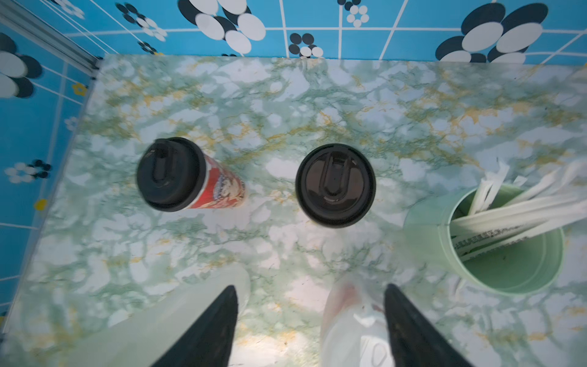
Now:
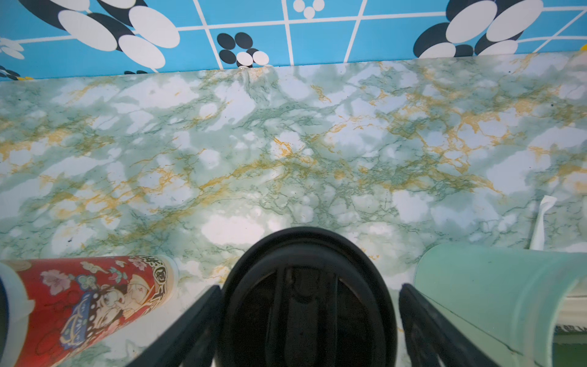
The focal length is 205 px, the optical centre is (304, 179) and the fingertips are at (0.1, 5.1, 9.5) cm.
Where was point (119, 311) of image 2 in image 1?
[229, 193]
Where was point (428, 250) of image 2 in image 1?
[419, 201]
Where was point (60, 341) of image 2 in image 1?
[213, 192]
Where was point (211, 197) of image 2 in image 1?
[273, 146]
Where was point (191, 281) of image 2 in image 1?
[257, 196]
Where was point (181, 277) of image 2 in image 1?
[251, 193]
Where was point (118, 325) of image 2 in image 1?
[225, 202]
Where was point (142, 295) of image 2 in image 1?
[236, 191]
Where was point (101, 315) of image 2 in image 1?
[224, 189]
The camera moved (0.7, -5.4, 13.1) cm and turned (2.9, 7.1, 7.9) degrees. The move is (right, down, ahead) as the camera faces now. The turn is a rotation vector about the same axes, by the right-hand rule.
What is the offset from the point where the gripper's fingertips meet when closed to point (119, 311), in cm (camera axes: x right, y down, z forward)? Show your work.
Match in image 1: (229, 193)
Lens distortion: small
Without the rotation = (229, 193) rotated by (-2.9, -7.1, -7.9) degrees = (202, 217)
Shift in y = 217 − 311 = -94 px
Pixels from centre = 217 − 179 = 38 px
Depth = (focal length × move down − pixels from centre × move ahead) ÷ shift = (205 × (-5.4) − 38 × 13.1) ÷ (-94) = (-1107 − 497.8) ÷ (-94) = -1604.8 ÷ (-94) = 17.1 cm
Right of the camera ≈ -15.5 cm
Down from the camera ≈ 10.3 cm
Offset = (right, down, depth) − fingertips = (-15.5, 10.3, 17.1) − (0.1, 5.1, 9.5) = (-15.6, 5.2, 7.6) cm
Is that point where the fingertips would close? no
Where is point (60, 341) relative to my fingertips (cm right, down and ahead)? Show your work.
Match in image 1: (213, 192)
Lens distortion: small
Without the rotation = (213, 192) rotated by (-2.9, -7.1, -7.9) degrees = (184, 219)
Shift in x = 184 − 60 = 124 px
Pixels from centre = 184 − 304 = -120 px
Depth = (focal length × move right − pixels from centre × move ahead) ÷ shift = (205 × 0.7 − (-120) × 13.1) ÷ 124 = (143.5 − (-1572)) ÷ 124 = 1715.5 ÷ 124 = 13.8 cm
Right of the camera ≈ -16.4 cm
Down from the camera ≈ 10.1 cm
Offset = (right, down, depth) − fingertips = (-16.4, 10.1, 13.8) − (0.1, 5.1, 9.5) = (-16.5, 5.0, 4.3) cm
Is that point where the fingertips would close? no
